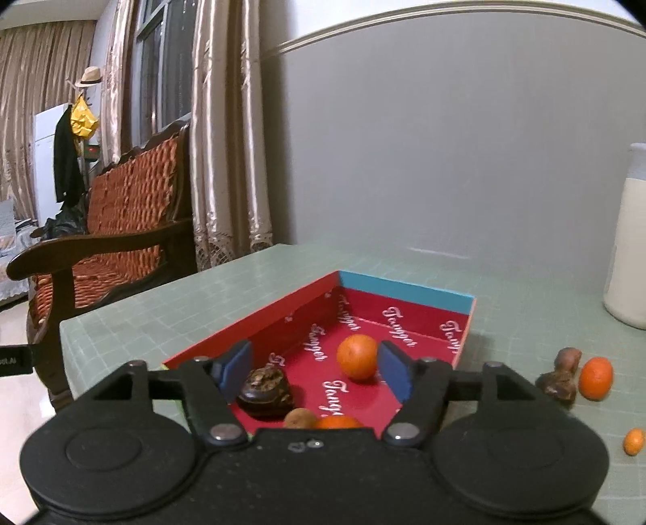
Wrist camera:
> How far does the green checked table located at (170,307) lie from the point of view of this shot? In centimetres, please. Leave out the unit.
39.9
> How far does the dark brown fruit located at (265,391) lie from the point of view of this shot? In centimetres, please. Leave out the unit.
20.7
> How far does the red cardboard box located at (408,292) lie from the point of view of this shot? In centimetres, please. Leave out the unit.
31.2
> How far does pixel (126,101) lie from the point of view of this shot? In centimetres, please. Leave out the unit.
145.0
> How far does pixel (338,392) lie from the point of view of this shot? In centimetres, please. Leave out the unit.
23.7
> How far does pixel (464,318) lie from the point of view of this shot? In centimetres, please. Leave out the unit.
27.9
